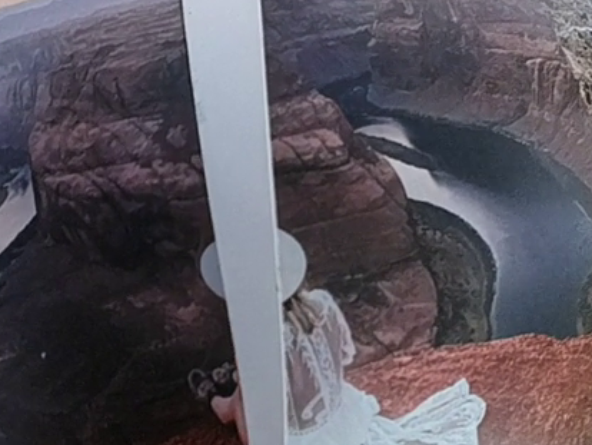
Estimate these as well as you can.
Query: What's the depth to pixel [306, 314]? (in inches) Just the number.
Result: 4.7
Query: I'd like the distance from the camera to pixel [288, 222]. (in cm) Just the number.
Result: 12.0
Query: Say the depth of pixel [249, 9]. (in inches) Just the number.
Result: 4.8
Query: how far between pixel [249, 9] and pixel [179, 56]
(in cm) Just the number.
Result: 2.4
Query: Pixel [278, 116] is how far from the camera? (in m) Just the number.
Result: 0.122
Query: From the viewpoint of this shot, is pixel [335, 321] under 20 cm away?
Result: yes
